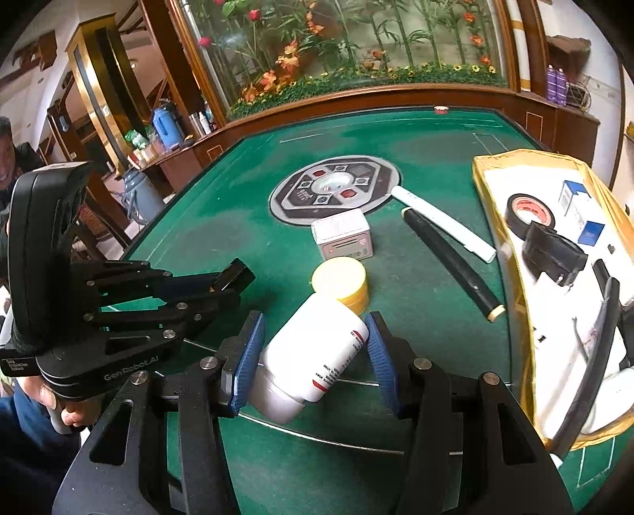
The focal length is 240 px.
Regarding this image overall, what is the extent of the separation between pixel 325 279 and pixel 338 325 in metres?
0.08

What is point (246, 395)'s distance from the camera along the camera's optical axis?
7.3 centimetres

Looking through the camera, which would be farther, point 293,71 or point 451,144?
point 293,71

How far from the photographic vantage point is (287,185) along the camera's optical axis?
37.9cm

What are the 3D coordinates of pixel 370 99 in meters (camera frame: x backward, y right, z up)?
(-1.051, 0.293, 0.827)

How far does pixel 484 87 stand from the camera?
79.5cm

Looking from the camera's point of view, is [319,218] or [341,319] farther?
[319,218]

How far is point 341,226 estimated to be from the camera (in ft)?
0.71

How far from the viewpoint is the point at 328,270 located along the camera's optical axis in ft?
0.61

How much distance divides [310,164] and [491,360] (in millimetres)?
399

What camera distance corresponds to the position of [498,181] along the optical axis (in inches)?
8.47

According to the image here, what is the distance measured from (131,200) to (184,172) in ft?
2.14

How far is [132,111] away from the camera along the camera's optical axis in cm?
142.9

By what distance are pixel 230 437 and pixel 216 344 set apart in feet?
0.29

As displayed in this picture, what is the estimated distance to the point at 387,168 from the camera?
0.34 metres

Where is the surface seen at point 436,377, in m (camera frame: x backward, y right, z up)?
(-0.065, 0.039, -0.038)

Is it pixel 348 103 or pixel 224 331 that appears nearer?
pixel 224 331

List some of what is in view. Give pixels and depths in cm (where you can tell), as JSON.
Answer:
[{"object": "yellow jar", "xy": [341, 281], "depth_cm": 17.6}, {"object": "blue-and-white box", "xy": [581, 210]}, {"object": "white stick", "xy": [444, 224], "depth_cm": 21.5}, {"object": "yellow-rimmed tray", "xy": [483, 188], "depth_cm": 19.9}, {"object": "tape roll", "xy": [529, 212]}, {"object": "white bottle", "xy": [317, 353], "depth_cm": 9.5}]
